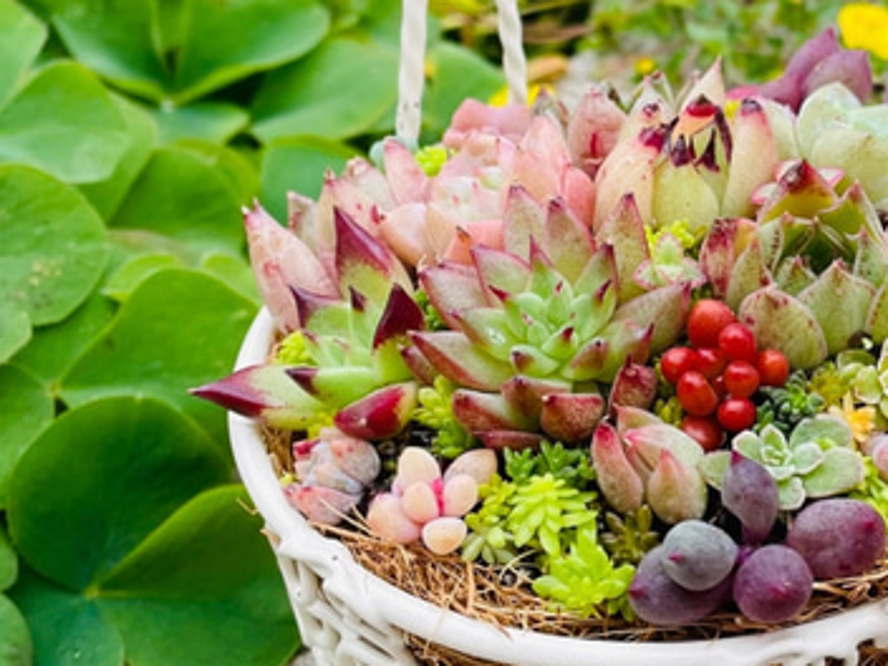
The echeveria rosette @ (546, 321): how wide (millimetres)? No need to be exact. Just the number. Answer: 47
Estimate how far the woven basket rim @ (601, 649) lies from the echeveria rosette @ (546, 321) in the physical scene. Use millimetres. No need to be exact. Just the number. Answer: 66
How much distance separates the camera from the echeveria rosette @ (546, 321) (millimetres)? No need to be exact. Just the number. Answer: 482
